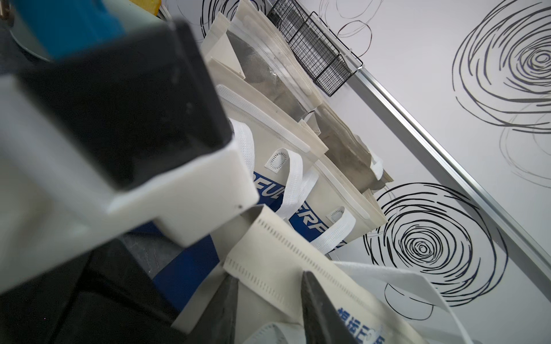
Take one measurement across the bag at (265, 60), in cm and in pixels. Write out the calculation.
Physical size ≈ 17.0 cm
Edge pixels: (235, 15), (303, 116)
Size in the image = √((303 - 235)² + (116 - 15)²) = 122 px
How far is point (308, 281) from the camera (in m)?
0.084
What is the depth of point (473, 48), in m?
0.483
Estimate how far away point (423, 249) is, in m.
0.556
